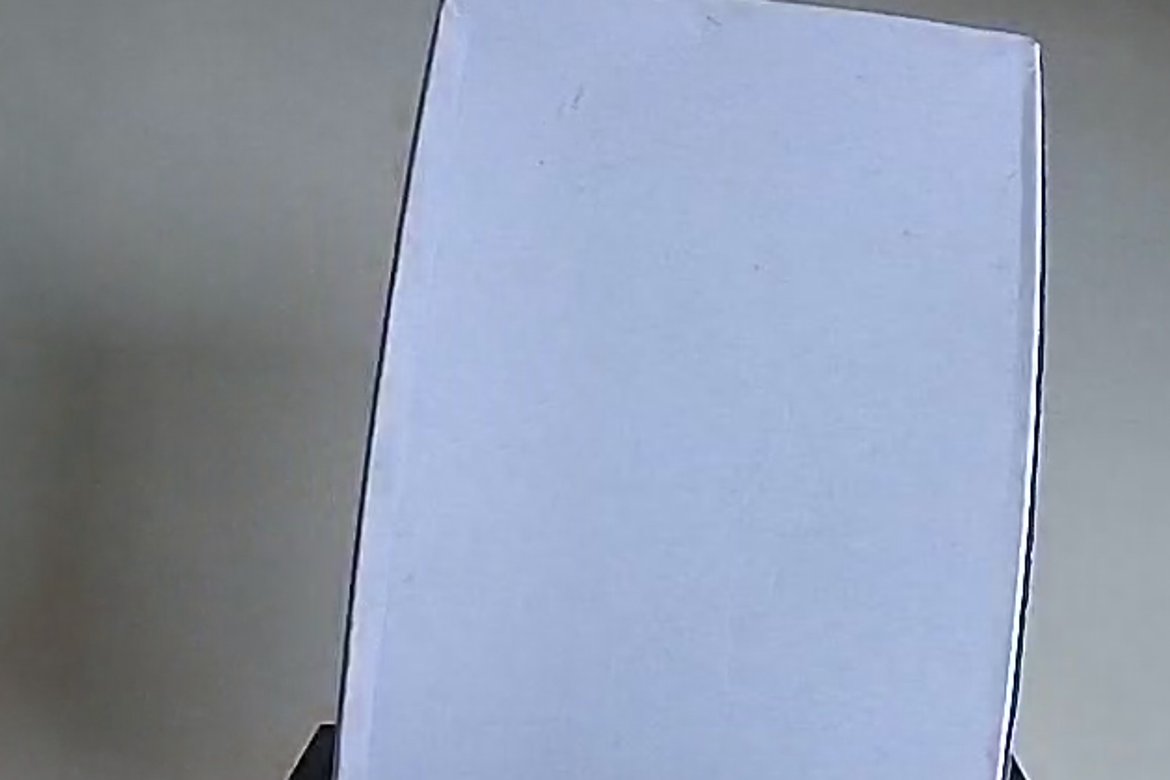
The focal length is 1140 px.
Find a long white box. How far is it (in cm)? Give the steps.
Pixel: (696, 473)
Opposite edges: (355, 563), (1021, 632)
Apparent span = √((1021 − 355)² + (632 − 563)²) = 670 px
Real span ≈ 5.6 cm
Depth = focal length × real span ÷ apparent span = 1140 × 5.6 ÷ 670 = 9.5 cm
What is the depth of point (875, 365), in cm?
9.2
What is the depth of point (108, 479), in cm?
22.1
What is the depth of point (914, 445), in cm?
9.1
